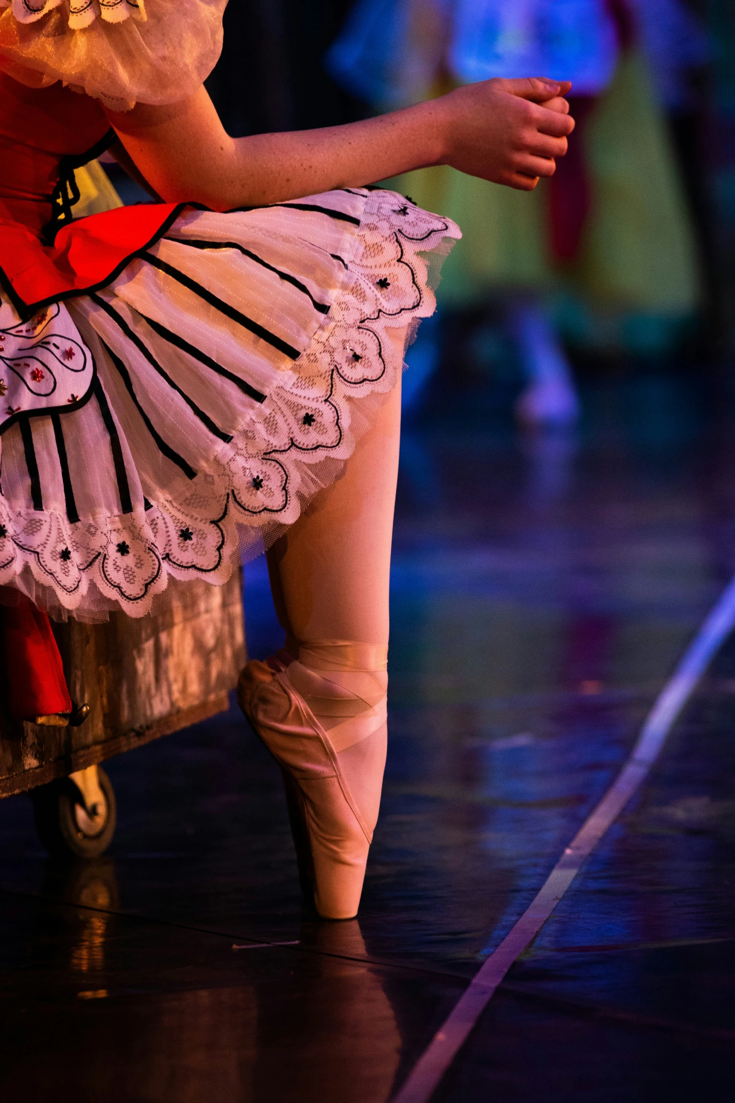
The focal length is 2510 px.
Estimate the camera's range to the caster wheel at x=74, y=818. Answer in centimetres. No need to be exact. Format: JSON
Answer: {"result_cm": 214}
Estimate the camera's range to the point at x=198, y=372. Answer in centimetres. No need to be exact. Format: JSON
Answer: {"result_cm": 182}
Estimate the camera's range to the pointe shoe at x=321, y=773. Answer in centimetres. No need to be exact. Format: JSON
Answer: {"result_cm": 195}
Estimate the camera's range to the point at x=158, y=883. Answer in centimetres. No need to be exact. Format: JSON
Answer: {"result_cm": 205}
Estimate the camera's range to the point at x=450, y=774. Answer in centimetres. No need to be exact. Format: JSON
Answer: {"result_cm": 236}
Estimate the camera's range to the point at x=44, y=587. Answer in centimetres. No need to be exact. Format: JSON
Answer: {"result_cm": 178}
